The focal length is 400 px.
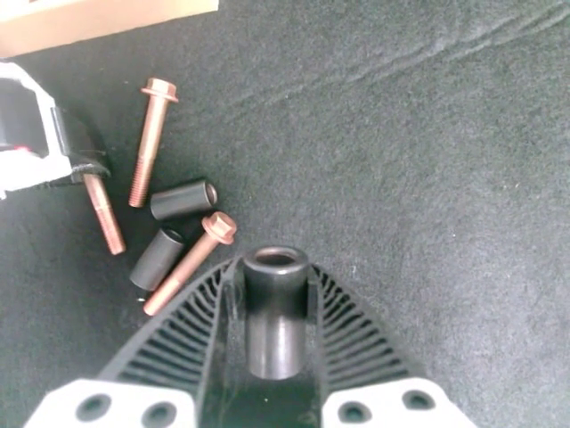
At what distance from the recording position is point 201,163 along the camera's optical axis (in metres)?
0.248

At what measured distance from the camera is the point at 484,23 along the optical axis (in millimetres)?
217

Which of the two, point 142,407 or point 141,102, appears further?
point 141,102

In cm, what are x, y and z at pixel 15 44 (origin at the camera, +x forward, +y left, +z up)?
(24.6, 16.2, 10.0)

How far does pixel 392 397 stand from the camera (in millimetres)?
76

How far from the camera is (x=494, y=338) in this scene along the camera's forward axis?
21.2 centimetres

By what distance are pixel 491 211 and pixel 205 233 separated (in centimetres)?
15.7

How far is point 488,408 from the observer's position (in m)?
0.211

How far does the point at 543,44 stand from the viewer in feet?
0.695

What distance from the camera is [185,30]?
0.824 ft

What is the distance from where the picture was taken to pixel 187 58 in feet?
0.823

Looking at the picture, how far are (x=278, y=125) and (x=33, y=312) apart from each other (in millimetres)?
204

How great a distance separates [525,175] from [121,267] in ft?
0.786

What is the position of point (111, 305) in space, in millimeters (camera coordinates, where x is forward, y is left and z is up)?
(259, 107, -62)

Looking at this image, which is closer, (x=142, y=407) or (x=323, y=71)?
(x=142, y=407)

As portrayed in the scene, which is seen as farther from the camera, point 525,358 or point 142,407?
point 525,358

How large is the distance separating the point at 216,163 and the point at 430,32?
14.1 cm
